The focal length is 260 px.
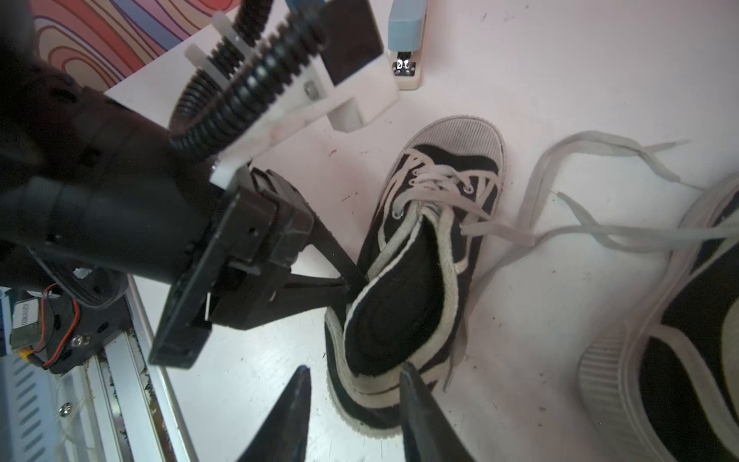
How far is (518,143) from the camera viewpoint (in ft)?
0.83

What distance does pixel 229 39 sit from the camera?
96 millimetres

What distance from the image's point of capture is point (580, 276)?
205mm

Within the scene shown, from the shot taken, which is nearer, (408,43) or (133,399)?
(133,399)

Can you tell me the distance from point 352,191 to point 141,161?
18.3 centimetres

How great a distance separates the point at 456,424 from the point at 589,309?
0.13m

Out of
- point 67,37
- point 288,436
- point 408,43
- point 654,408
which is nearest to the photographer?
point 288,436

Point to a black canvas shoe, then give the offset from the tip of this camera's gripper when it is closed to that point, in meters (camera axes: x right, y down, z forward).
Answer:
(439,179), offset (0.060, -0.086, 0.097)

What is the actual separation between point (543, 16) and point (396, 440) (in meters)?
0.45

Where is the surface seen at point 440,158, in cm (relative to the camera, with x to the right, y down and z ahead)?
(6.7, -5.5, 21.0)

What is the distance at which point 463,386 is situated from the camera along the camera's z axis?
18.9 centimetres

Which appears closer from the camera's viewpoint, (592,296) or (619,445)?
(619,445)

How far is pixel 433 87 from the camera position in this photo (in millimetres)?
294

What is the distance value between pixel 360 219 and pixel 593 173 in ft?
0.71

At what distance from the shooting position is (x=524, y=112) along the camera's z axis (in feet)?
0.87

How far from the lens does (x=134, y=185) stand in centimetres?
8.9

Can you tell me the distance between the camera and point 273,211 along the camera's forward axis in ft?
0.29

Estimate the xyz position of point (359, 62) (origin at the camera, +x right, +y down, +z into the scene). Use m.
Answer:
(0.001, -0.068, 0.111)
